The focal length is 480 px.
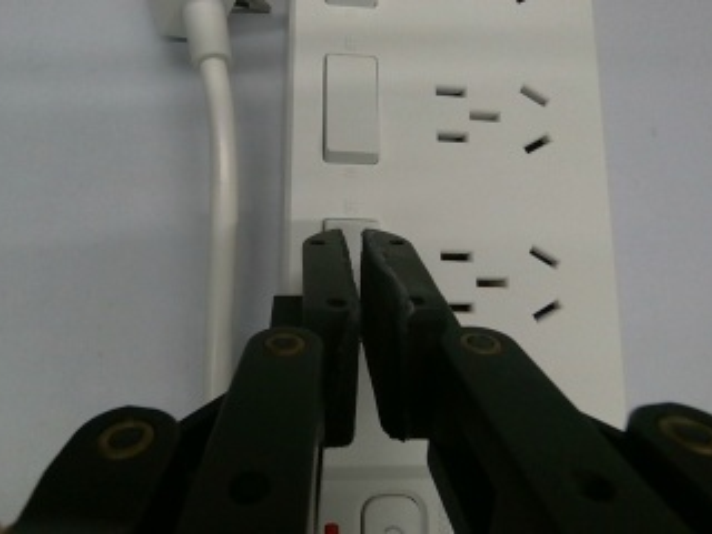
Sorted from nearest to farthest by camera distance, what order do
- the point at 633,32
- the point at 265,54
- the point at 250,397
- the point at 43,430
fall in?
the point at 250,397 < the point at 43,430 < the point at 265,54 < the point at 633,32

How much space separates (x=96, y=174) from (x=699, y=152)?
19.0 centimetres

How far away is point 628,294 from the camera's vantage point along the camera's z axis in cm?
15.5

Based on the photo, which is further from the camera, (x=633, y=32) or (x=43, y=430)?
(x=633, y=32)

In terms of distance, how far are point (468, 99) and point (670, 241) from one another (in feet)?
0.28

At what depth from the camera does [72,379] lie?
0.12 m

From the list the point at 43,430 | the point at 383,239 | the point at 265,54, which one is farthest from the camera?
the point at 265,54

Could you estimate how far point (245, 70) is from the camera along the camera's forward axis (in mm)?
146

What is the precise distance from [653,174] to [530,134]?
6.0 cm

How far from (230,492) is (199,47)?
111mm

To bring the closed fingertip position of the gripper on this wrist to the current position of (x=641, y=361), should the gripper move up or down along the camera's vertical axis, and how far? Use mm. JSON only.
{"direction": "down", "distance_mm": 21}

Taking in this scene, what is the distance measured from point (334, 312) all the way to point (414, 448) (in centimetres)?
5.1

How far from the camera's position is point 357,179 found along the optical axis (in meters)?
0.12

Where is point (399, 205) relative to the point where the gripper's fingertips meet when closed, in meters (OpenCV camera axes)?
(0.009, -0.023, 0.007)

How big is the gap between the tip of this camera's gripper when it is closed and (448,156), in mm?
44

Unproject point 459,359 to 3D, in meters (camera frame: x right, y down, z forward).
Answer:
(0.015, 0.013, 0.071)

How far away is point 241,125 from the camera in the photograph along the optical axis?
5.62 inches

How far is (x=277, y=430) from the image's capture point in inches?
2.21

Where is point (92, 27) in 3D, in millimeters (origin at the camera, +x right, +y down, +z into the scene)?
(-79, -72, 139)

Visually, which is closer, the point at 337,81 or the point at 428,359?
the point at 428,359

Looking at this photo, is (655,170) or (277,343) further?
(655,170)

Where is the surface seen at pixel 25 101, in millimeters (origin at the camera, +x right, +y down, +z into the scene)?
(-96, -48, 133)

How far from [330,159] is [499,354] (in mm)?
67

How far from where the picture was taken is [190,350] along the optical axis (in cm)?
13.1

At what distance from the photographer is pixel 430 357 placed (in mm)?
77

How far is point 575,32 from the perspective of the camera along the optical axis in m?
0.14

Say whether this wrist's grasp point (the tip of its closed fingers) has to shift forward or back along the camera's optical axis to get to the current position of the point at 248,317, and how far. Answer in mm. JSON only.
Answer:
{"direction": "forward", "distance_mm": 21}
